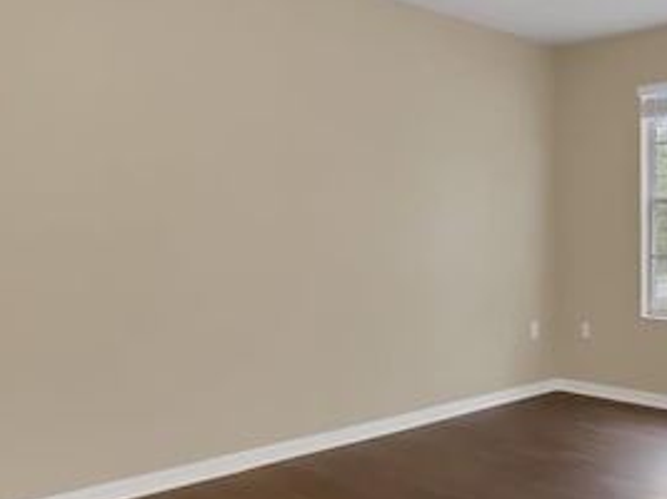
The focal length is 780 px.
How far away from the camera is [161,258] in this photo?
3.89 meters

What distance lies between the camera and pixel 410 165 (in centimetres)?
478

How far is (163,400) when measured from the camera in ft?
12.8

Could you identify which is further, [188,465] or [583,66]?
[583,66]

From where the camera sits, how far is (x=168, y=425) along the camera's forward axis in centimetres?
392

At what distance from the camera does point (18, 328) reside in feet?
11.6

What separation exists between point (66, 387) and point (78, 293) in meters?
0.40

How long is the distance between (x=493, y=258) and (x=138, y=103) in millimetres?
2490

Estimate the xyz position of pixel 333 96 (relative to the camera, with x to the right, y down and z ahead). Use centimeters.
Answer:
(3, -85, 445)

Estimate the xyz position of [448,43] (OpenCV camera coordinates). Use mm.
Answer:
(748, -1322, 4961)

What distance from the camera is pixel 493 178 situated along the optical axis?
5.22 metres

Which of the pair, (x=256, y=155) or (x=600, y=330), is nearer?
(x=256, y=155)

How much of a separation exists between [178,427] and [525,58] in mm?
3358

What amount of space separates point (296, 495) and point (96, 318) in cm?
117

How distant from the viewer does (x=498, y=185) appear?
5.25 metres

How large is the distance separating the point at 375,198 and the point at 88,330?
5.59 ft

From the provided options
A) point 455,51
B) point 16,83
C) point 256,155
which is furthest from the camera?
point 455,51

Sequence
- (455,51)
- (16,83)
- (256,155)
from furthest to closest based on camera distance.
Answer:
1. (455,51)
2. (256,155)
3. (16,83)

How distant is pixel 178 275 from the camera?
3944 millimetres

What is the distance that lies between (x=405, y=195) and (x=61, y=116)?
193 cm

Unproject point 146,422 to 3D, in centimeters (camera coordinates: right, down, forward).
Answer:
(-81, 79, 386)

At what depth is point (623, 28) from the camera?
4.98 meters
